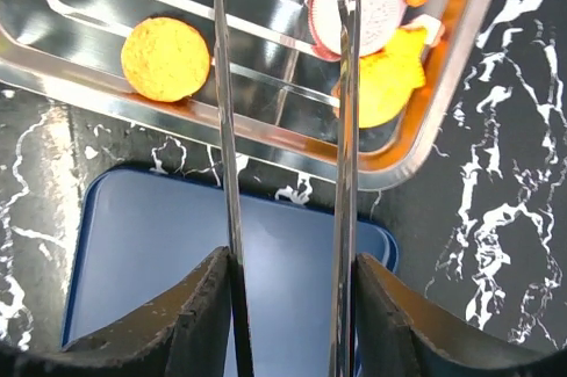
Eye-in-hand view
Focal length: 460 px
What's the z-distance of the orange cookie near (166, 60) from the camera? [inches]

about 9.1 in

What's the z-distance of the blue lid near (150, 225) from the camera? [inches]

about 10.4 in

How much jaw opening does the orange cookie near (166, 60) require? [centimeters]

about 4.2 cm

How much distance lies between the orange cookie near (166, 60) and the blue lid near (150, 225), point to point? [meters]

about 0.094 m

